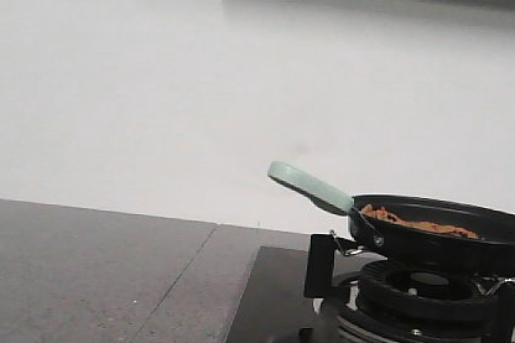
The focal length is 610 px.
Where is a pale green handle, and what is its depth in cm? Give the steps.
Pixel: (310, 187)
Edges: (268, 167), (351, 210)
Span in the image = √((351 − 268)² + (210 − 167)²) = 93 px
Physical span ≈ 6.2 cm
Depth = focal length × physical span / span in the image = 610 × 6.2 / 93 = 40.7 cm
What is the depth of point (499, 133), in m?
0.72
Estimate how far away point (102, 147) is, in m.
0.72
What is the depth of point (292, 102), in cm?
71.0
